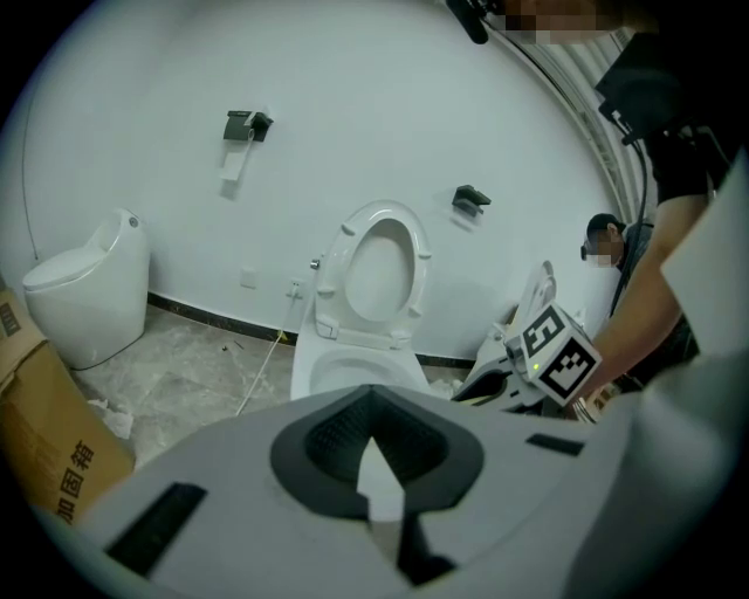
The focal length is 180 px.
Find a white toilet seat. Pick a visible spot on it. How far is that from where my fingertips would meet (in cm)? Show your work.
Where the fingertips would meet: pixel (386, 380), depth ≈ 11.0 cm
White toilet seat: pixel (376, 267), depth ≈ 57.0 cm
Ahead = object depth - fingertip depth = 57.0 - 11.0 = 46.0 cm
Right of the fingertips ≈ 0.0 cm
Down from the fingertips ≈ -15.8 cm
Total distance = √(ahead² + right² + down²) = √(46.0² + 0.0² + (-15.8)²) = 48.6 cm
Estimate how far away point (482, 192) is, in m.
0.820
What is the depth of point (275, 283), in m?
0.824
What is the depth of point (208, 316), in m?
0.801
